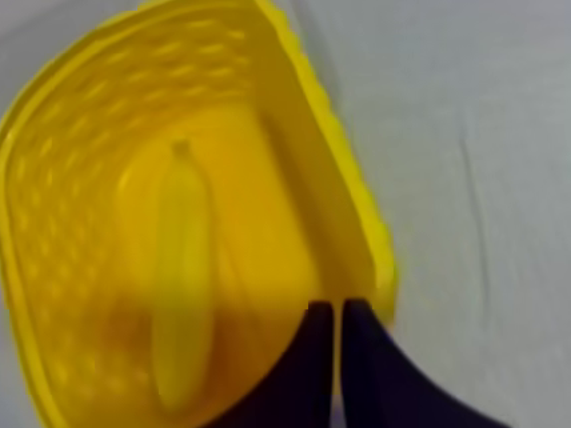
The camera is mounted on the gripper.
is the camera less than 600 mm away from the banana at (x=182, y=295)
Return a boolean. true
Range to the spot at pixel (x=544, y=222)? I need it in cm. 29.6 cm
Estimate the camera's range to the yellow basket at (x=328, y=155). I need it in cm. 21.4 cm
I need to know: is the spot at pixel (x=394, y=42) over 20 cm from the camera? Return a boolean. true
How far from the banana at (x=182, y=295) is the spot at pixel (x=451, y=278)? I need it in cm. 16.3 cm
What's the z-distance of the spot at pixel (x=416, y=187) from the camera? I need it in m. 0.323 m
